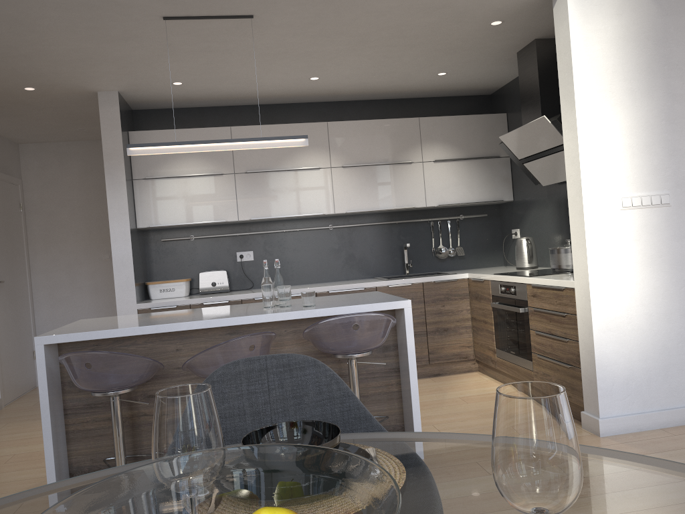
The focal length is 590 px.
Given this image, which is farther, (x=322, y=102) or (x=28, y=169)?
(x=28, y=169)

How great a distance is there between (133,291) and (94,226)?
2024 millimetres

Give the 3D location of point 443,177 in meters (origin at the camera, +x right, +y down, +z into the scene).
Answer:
(0.90, -0.71, 5.28)

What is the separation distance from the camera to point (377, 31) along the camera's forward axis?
3.76m

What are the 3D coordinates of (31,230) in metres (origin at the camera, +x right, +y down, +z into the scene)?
(-3.23, -0.27, 6.15)

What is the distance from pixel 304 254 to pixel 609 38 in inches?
120

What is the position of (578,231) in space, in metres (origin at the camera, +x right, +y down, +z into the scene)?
(1.32, -0.14, 3.31)

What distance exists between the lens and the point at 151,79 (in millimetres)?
4371

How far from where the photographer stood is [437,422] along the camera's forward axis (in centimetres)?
375

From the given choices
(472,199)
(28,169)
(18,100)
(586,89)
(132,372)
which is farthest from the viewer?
(28,169)

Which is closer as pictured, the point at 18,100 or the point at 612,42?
the point at 612,42

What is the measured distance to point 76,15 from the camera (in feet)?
10.4

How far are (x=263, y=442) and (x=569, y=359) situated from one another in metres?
2.93

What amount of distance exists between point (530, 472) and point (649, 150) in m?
3.27

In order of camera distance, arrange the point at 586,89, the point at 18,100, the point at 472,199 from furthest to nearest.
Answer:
the point at 472,199, the point at 18,100, the point at 586,89

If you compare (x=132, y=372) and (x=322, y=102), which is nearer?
(x=132, y=372)

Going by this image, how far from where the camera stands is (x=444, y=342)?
4.99 meters

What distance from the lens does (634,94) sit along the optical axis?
3291mm

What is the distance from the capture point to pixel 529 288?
3.94 m

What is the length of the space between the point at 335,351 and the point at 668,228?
2.02 metres

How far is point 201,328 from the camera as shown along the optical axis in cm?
311

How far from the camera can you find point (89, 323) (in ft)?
10.7

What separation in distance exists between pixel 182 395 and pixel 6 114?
5.22m
